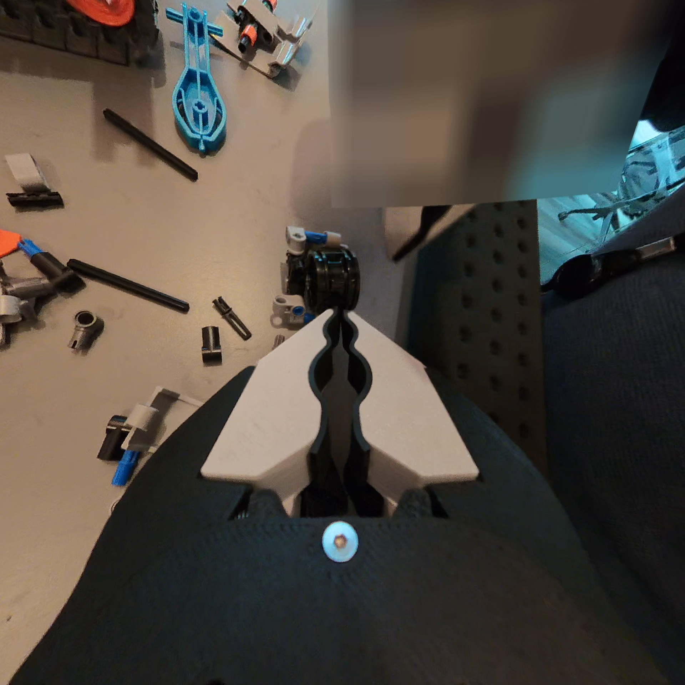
> Can you tell how much farther the camera is from the point at <592, 443> than from the point at <191, 323>?
roughly 32 millimetres
> Relative to the camera, is the point at <576, 490> farther off than the point at <80, 381>? Yes or no?
yes
> What's the camera's distance to the point at <105, 350>?
roughly 118 millimetres
> Is the point at <25, 388> more distant from the camera than 60 millimetres? Yes or no?
yes
> How much distance lies between the point at <25, 388> and the point at <105, 350>, point to point?
roughly 27 millimetres
> camera to the point at <617, 558> distance pls
roughly 152 millimetres
